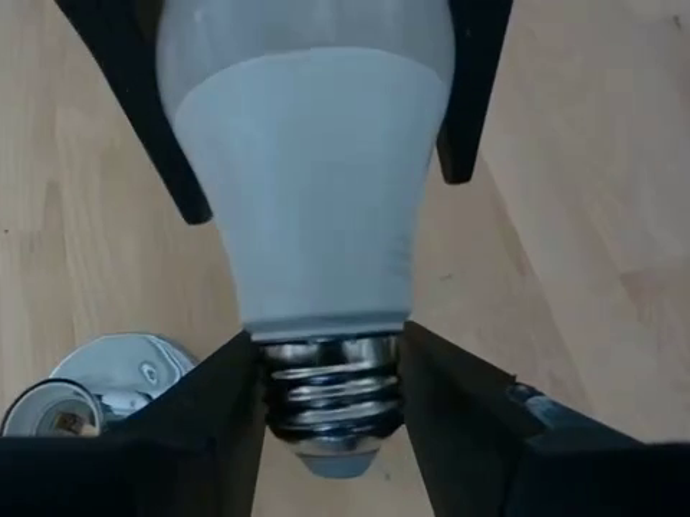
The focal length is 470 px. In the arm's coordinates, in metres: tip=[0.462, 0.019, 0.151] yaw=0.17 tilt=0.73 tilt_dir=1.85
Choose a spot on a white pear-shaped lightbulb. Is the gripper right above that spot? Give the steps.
White pear-shaped lightbulb: pixel (309, 216)
Going straight down, the gripper lands at: (334, 344)
Error right in the picture ≈ -0.003 m
Error up in the picture ≈ 0.016 m
Picture right, in the arm's axes = (cos(yaw), sin(yaw)) = (cos(0.17), sin(0.17)) = (0.986, 0.169)
Picture up, in the arm's axes = (-sin(yaw), cos(yaw)) = (-0.169, 0.986)
Move = error right × picture right + error up × picture up = -0.003 × (0.986, 0.169) + 0.016 × (-0.169, 0.986) = (-0.006, 0.015) m
Target = tip + move = (0.462, 0.019) + (-0.006, 0.015) = (0.456, 0.034) m
Length of the move = √((-0.006)² + 0.015²) = 0.016 m
Lined up (within 0.02 m)? 0.016 < 0.02, so yes
